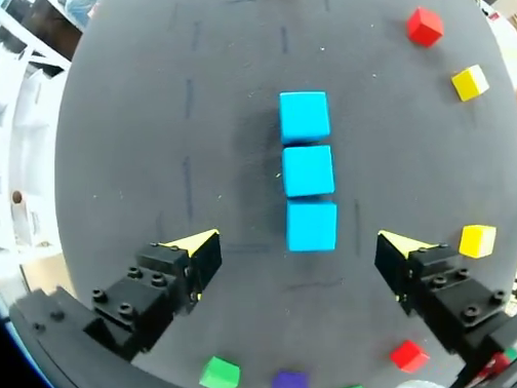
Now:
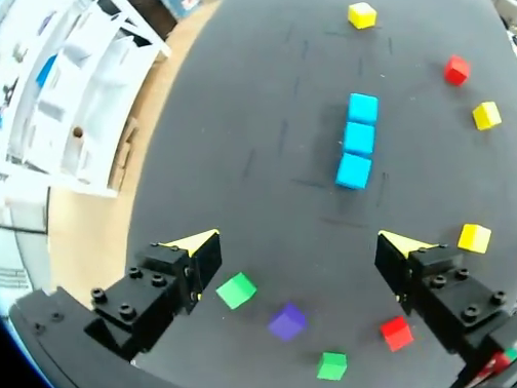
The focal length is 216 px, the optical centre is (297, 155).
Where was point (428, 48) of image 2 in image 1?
[378, 0]
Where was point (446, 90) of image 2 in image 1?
[416, 55]
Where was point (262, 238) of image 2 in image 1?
[217, 323]
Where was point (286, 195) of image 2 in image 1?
[224, 270]
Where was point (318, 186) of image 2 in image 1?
[262, 248]
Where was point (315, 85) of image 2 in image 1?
[219, 88]
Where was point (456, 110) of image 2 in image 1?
[434, 80]
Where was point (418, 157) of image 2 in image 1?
[397, 164]
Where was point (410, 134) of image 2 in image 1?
[382, 133]
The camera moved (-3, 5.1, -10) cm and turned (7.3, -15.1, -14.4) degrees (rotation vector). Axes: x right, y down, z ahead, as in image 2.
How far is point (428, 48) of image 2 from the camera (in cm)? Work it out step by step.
In image 1: (378, 0)
Lens distortion: too large to triangulate
Depth ~ 27.7 cm
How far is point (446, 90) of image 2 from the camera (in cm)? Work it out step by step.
In image 1: (416, 55)
Lens distortion: too large to triangulate
Depth ~ 25.6 cm
